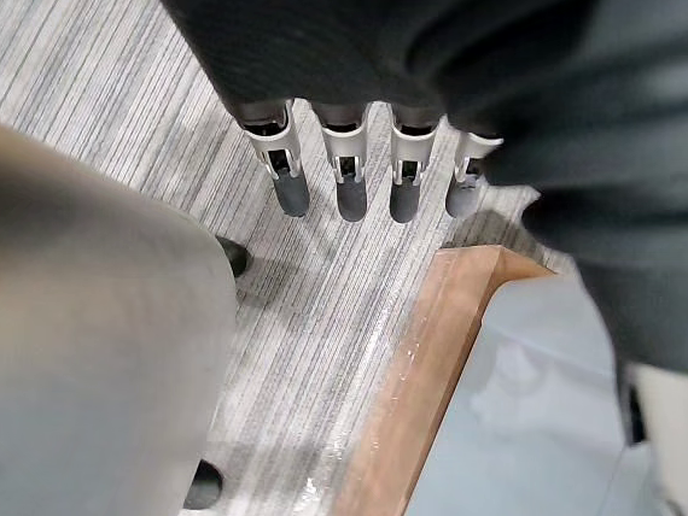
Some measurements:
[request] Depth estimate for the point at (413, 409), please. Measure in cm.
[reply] Approximately 55.6 cm.
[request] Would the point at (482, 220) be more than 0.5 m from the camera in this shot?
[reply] Yes.
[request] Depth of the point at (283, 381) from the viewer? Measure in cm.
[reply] Approximately 60.3 cm.
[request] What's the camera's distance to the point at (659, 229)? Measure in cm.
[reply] Approximately 6.1 cm.
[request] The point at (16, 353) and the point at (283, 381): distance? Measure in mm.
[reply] Approximately 530 mm.
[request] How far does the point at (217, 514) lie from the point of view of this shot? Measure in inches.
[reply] Approximately 22.9 in.
